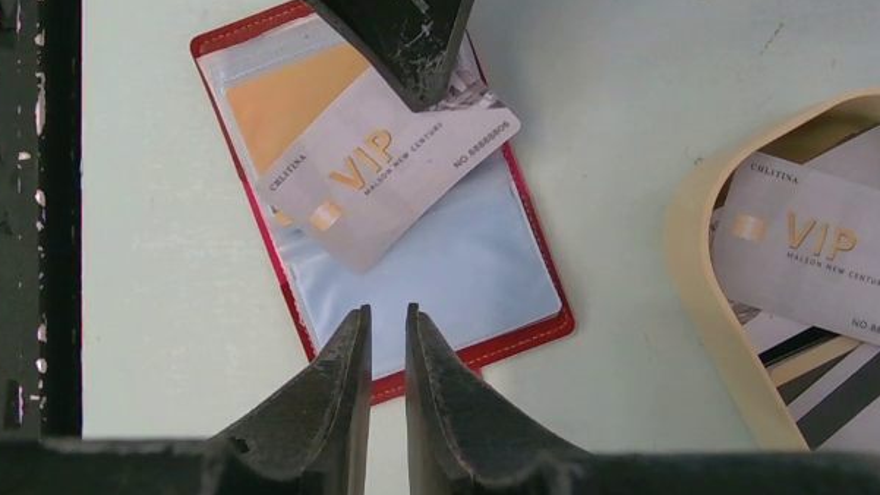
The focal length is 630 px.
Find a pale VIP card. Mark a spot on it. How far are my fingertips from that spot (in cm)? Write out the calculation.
Where the fingertips would meet: at (387, 324), depth ≈ 14.9 cm
Pale VIP card: at (829, 248), depth ≈ 22.5 cm
Ahead = object depth - fingertip depth = 22.5 - 14.9 = 7.6 cm
Right of the fingertips ≈ 15.8 cm
Down from the fingertips ≈ -1.8 cm
Distance = √(ahead² + right² + down²) = √(7.6² + 15.8² + (-1.8)²) = 17.6 cm
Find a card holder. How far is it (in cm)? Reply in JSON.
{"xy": [467, 265], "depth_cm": 24.8}
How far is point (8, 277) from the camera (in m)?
0.249
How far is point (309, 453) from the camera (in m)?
0.071
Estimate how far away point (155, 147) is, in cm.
25.0
